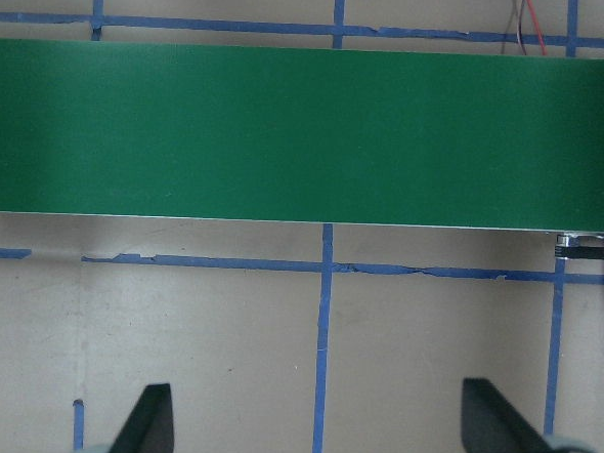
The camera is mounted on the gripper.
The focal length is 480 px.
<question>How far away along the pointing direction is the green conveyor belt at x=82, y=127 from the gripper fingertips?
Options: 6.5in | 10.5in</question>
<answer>10.5in</answer>
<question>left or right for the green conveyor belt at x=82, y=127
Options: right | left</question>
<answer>left</answer>
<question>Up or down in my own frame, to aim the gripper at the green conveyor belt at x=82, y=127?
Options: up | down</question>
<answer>up</answer>
